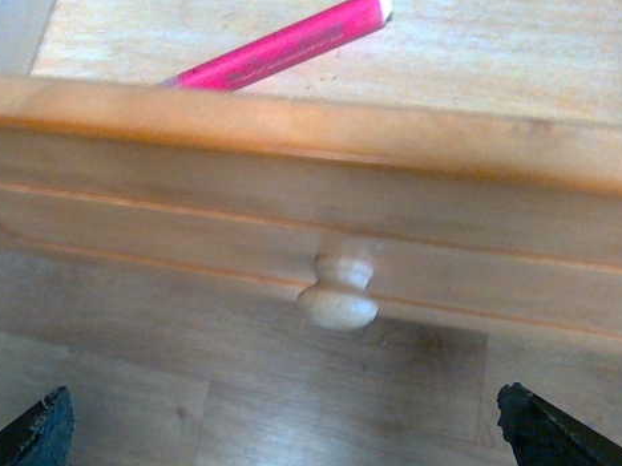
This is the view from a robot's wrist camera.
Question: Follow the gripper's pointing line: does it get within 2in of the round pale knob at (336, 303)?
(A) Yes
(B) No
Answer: (A)

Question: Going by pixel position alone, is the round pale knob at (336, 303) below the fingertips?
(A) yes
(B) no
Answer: (B)

